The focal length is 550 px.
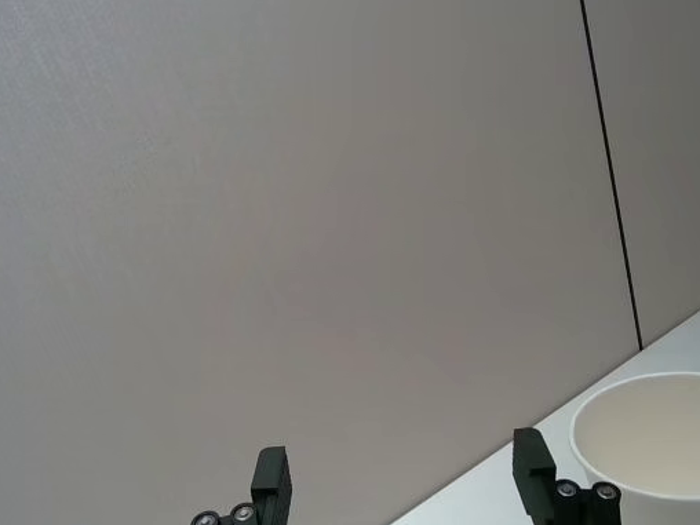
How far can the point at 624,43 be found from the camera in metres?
0.43

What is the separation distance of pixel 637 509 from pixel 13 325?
292 millimetres

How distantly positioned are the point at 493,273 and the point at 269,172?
185 mm

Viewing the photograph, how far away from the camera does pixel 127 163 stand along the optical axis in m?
0.29

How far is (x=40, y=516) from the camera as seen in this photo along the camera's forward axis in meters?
0.29

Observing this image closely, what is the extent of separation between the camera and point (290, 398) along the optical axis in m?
0.34

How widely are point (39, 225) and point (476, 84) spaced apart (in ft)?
0.92

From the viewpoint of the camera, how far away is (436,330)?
0.39m

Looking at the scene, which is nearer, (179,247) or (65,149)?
(65,149)

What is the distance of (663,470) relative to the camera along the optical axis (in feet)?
0.86

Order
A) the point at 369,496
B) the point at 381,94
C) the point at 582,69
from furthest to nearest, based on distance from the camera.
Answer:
the point at 582,69 > the point at 369,496 > the point at 381,94

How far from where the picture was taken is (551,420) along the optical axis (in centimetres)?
43.7

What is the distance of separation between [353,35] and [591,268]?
10.78 inches

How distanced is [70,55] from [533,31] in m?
0.30

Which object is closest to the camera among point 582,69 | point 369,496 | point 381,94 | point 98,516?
point 98,516

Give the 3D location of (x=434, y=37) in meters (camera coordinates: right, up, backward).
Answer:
(0.056, 0.148, -0.357)

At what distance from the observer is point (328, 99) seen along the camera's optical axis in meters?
0.33

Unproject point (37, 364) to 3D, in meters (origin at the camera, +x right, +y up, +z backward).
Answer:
(-0.158, -0.052, -0.280)

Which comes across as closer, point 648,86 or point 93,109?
point 93,109

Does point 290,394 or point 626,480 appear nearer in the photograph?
point 626,480

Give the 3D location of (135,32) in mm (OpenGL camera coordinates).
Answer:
(-109, 117, -283)

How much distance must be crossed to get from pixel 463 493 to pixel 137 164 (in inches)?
12.27

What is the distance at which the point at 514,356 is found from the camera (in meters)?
0.42
